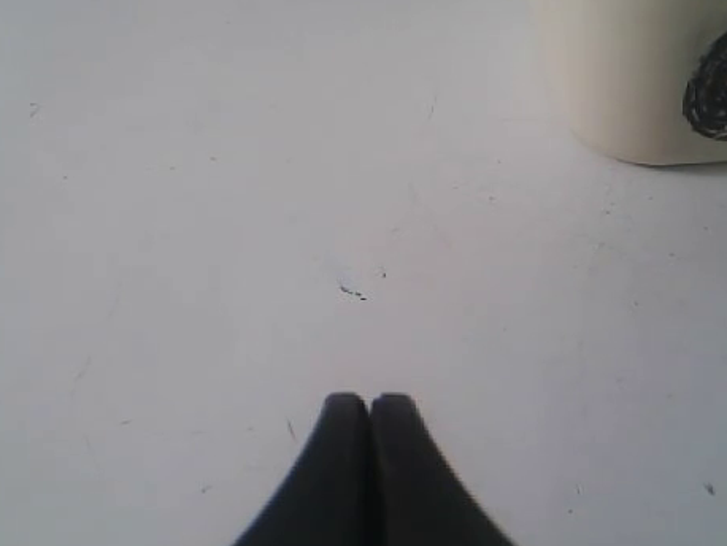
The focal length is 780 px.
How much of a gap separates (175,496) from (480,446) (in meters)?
0.102

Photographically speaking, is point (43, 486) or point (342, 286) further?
point (342, 286)

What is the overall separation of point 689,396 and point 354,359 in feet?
0.389

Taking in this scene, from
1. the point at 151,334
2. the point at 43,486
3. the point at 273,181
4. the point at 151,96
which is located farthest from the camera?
the point at 151,96

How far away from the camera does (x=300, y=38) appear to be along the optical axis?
1.599ft

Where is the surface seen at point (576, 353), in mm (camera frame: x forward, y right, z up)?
(291, 79, -29)

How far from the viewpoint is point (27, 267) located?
35.2cm

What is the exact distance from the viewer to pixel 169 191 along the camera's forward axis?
0.385 metres

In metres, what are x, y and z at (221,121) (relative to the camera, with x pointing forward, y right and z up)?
(0.428, -0.078, 0.084)

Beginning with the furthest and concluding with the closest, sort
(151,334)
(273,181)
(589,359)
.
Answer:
1. (273,181)
2. (151,334)
3. (589,359)

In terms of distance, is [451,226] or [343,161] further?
[343,161]

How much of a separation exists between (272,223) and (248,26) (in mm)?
204

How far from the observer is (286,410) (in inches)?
11.11

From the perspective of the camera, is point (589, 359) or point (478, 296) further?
point (478, 296)

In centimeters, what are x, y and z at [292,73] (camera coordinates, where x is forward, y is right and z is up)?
(45.8, -4.2, 11.8)

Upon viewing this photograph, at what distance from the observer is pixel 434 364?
29.3 centimetres

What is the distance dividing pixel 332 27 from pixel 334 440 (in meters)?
0.433

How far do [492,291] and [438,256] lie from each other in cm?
3.1

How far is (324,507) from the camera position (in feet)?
0.278

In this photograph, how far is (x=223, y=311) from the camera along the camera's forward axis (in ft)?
1.054

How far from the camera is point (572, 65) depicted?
0.362m

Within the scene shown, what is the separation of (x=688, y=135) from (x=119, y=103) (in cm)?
30.5

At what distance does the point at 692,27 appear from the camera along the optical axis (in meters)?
0.301
